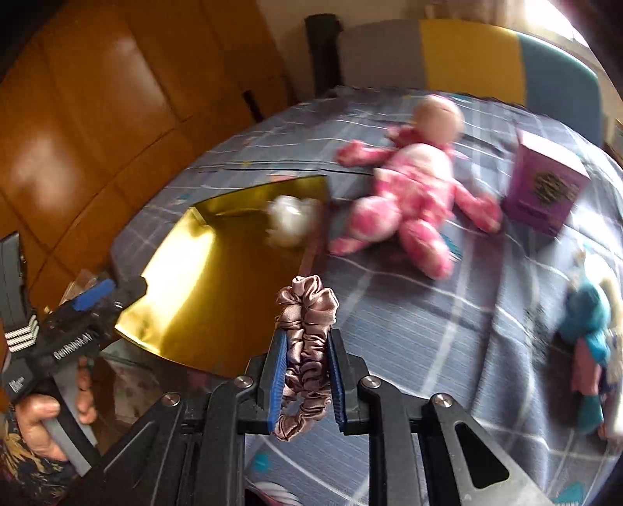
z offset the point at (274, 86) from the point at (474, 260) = 0.839 m
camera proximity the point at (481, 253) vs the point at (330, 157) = the point at (481, 253)
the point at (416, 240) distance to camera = 0.203 m
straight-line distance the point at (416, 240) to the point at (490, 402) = 0.163 m
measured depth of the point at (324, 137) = 0.502 m
